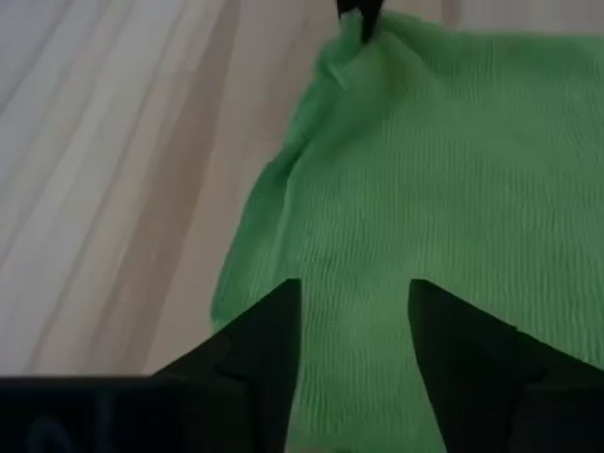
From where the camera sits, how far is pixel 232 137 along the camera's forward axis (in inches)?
8.49

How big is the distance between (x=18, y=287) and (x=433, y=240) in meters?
0.189

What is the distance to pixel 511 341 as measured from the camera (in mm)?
68

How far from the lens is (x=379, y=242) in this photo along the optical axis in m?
0.164

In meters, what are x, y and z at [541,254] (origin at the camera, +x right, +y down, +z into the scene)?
(0.096, 0.011, 0.157)

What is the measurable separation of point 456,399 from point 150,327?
0.137 m

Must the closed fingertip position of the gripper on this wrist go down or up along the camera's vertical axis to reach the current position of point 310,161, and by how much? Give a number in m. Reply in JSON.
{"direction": "up", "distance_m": 0.049}

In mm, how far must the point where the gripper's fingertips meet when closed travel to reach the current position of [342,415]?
55

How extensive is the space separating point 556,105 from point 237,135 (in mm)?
157

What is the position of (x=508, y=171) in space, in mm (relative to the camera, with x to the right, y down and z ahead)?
(91, -24, 174)

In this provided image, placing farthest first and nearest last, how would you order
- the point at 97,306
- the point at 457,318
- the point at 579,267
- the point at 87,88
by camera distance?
the point at 87,88
the point at 97,306
the point at 579,267
the point at 457,318

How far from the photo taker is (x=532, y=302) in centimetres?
15.0

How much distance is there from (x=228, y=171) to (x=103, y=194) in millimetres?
65

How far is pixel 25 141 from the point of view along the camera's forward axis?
23.9 cm

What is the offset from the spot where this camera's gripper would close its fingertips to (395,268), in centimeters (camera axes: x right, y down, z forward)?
(2.1, -0.4, 5.0)

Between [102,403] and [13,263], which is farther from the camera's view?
[13,263]

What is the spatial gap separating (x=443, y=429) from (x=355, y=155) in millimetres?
126

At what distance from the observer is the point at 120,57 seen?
26.0 cm

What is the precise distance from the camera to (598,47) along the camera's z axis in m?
0.192

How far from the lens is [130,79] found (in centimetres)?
24.9

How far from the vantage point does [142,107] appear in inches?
9.31

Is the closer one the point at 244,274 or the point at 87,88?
the point at 244,274

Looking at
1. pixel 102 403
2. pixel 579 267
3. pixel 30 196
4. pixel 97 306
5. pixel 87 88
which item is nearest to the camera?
pixel 102 403

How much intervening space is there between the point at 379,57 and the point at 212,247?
4.82 inches

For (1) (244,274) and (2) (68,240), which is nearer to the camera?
(1) (244,274)

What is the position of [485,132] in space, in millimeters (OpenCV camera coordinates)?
(85, -43, 184)

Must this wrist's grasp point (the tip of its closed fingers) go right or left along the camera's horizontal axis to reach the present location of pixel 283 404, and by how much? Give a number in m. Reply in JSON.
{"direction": "left", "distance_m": 0.020}
